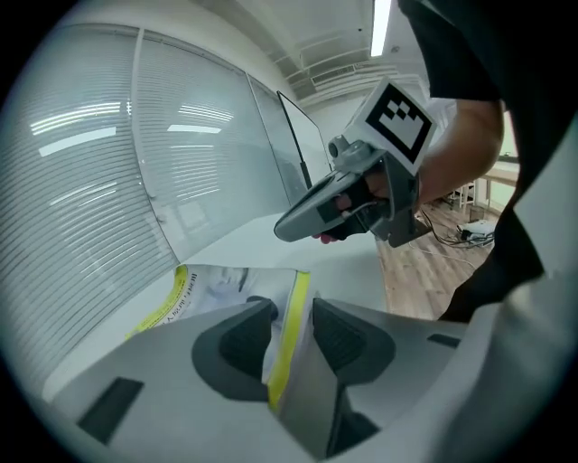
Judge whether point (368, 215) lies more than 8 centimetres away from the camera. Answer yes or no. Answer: Yes
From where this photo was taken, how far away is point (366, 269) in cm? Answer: 17.6 centimetres
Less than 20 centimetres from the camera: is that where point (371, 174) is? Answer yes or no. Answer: Yes
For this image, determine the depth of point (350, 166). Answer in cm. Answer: 11.5 centimetres
